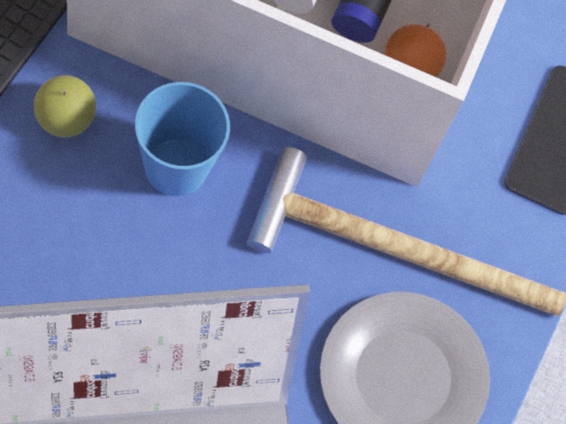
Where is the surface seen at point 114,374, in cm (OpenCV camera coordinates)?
(-15.4, 14.8, 151.6)

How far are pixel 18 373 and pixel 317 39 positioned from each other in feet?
1.34

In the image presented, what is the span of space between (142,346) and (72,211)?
245 millimetres

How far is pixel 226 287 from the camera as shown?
1665 millimetres

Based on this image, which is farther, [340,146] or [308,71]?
[340,146]

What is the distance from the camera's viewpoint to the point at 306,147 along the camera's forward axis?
1.73 metres

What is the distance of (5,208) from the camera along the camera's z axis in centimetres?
166.6

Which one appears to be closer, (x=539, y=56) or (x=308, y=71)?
(x=308, y=71)

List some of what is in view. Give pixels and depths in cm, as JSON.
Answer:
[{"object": "hammer", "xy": [384, 239], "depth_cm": 167.6}]

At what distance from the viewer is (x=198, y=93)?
5.334 ft

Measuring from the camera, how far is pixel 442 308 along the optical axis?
1.67 metres

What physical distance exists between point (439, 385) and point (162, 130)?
0.38 m

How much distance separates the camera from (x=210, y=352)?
150.5cm

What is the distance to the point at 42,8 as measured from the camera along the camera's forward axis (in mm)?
1730

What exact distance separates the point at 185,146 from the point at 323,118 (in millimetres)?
148

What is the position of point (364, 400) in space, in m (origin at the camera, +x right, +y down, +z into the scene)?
(0.081, 0.186, 1.636)

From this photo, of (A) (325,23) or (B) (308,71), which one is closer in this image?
(B) (308,71)

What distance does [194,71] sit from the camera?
1.70 m
